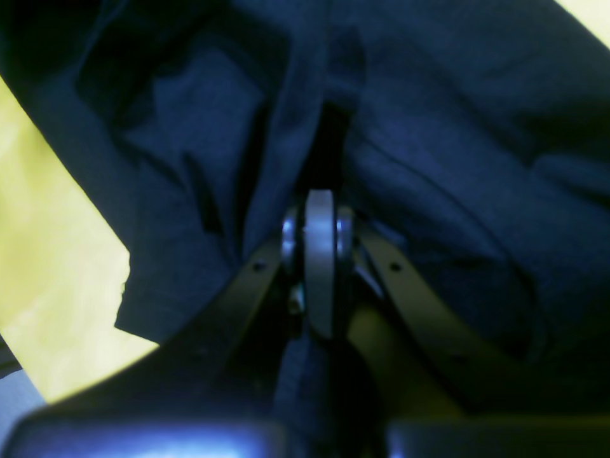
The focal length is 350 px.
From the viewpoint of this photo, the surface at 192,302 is 15.7 centimetres away.
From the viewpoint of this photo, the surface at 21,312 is 21.0 centimetres away.
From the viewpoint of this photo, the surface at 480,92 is 12.4 centimetres away.
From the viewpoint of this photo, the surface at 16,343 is 21.3 centimetres away.
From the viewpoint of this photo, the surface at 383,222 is 13.5 centimetres away.
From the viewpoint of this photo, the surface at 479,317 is 12.4 centimetres away.
